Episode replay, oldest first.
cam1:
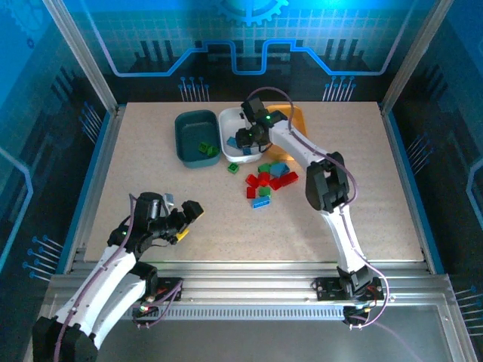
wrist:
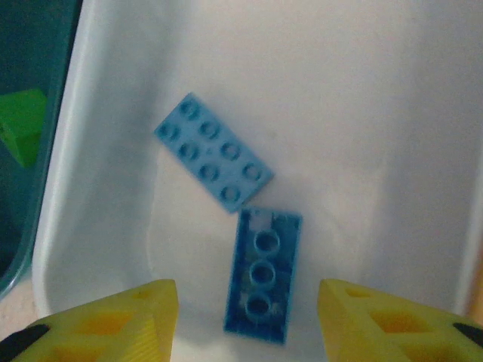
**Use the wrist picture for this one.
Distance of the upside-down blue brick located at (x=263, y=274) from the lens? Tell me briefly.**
14.7 centimetres or so.

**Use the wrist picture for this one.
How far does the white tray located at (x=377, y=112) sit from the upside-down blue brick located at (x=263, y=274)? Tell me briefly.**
It's about 10.9 centimetres.

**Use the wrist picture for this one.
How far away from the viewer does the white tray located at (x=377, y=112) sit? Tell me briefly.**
Around 16.5 centimetres.

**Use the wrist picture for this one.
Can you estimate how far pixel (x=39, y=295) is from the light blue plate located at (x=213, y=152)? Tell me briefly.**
Roughly 10.0 centimetres in a straight line.

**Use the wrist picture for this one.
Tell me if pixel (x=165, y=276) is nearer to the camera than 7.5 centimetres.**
no

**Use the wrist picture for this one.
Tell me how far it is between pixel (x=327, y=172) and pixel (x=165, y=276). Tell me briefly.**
That's roughly 11.5 centimetres.

